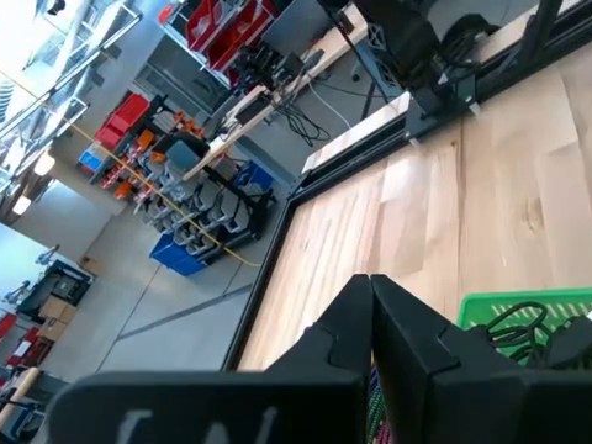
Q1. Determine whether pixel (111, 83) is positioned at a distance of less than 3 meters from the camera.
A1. no

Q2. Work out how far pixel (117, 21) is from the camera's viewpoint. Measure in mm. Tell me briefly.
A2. Pixel (117, 21) is at a depth of 5068 millimeters.

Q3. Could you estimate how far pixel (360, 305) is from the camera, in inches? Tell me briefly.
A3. The range from the camera to pixel (360, 305) is 3.3 inches.

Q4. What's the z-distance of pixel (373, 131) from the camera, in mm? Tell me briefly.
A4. Looking through the camera, pixel (373, 131) is about 735 millimeters away.

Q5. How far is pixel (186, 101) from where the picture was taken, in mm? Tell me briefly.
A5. Measured from the camera, pixel (186, 101) is 5350 millimeters away.

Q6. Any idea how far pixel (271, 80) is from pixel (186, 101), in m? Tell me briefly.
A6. The Euclidean distance from pixel (271, 80) to pixel (186, 101) measures 3.426 meters.

